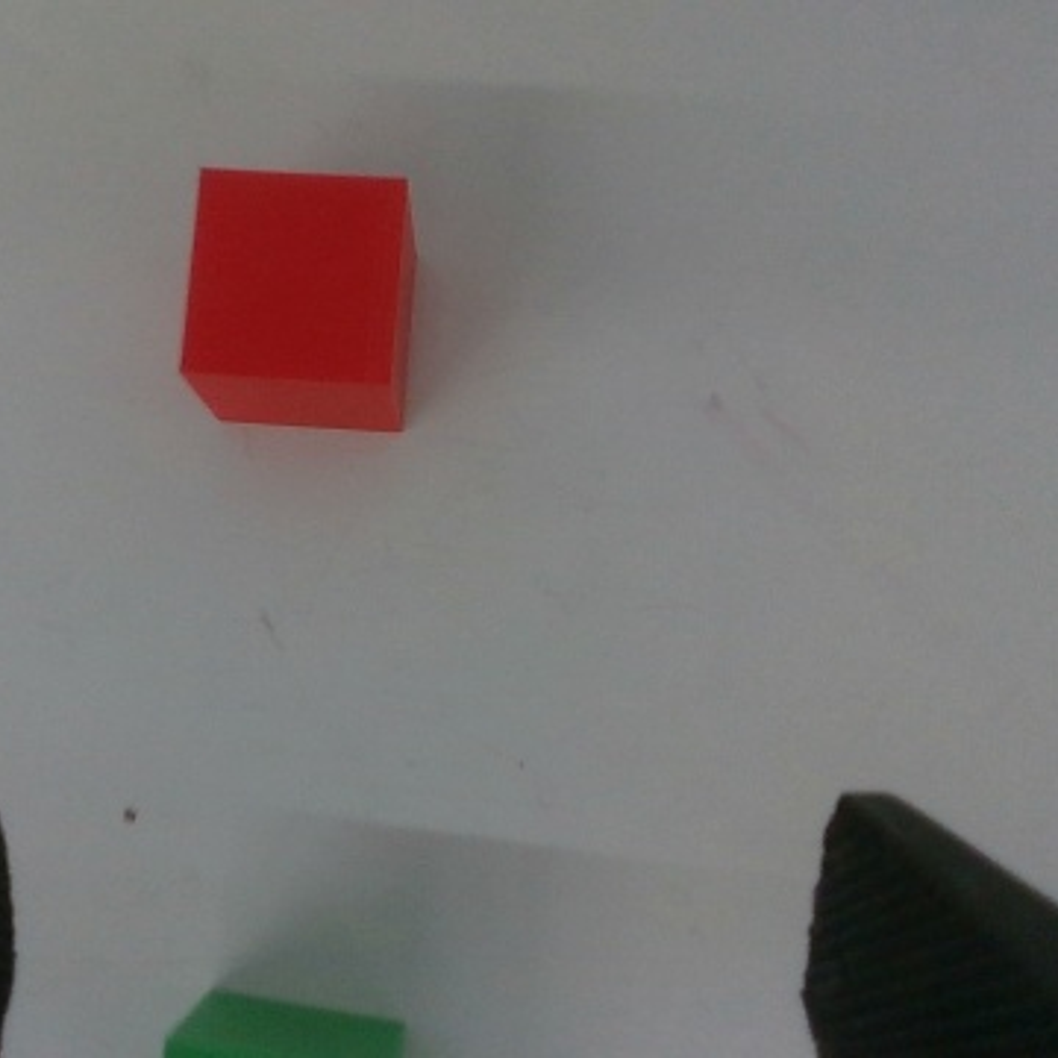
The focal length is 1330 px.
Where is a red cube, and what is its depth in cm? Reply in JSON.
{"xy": [298, 312], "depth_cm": 30.1}
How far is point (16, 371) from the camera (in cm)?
36.1
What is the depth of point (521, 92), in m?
0.36
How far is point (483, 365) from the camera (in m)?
0.35
